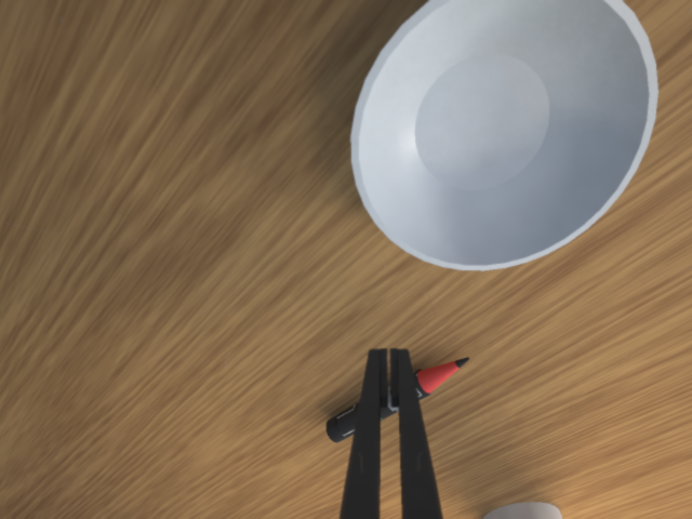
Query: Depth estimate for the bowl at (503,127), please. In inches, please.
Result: around 6 in
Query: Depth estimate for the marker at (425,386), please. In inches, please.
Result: around 10 in
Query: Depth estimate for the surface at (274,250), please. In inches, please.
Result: around 8 in
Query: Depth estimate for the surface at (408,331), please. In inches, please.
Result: around 10 in
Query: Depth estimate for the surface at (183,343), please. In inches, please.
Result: around 10 in
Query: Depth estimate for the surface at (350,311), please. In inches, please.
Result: around 9 in
